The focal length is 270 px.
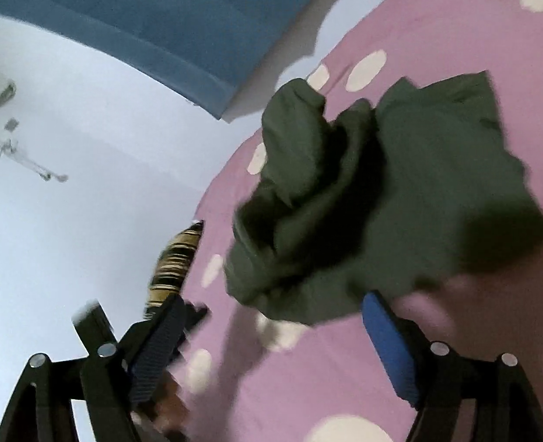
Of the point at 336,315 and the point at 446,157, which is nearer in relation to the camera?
the point at 446,157

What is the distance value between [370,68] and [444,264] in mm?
391

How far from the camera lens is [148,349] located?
0.08 m

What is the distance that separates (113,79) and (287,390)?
124.7 centimetres

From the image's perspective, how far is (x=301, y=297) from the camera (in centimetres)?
30.2

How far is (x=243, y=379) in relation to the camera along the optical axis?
0.35 meters

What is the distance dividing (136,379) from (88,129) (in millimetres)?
1566

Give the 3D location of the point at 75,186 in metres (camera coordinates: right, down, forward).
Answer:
(-0.992, -0.180, 1.100)

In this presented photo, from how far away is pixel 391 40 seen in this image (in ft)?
1.24

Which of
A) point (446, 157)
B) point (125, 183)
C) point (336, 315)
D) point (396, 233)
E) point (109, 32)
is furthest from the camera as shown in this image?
point (125, 183)

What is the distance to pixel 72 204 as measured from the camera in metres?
1.07

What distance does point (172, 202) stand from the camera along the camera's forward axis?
53.60 inches

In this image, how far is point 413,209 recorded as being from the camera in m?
0.21

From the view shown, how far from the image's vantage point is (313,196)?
0.24 m

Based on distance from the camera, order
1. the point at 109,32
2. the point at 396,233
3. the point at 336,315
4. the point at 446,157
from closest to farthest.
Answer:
1. the point at 446,157
2. the point at 396,233
3. the point at 336,315
4. the point at 109,32

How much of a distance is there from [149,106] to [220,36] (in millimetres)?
542

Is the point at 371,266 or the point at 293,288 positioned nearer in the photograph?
the point at 371,266

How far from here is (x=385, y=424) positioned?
0.15 metres

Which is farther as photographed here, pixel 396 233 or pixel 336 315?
pixel 336 315

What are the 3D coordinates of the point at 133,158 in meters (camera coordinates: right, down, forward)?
(-0.751, -0.341, 1.306)

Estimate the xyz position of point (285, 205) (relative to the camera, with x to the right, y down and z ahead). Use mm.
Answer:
(13, -15, 254)

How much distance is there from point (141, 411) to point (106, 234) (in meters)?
1.18

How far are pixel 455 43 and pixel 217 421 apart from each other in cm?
67.3
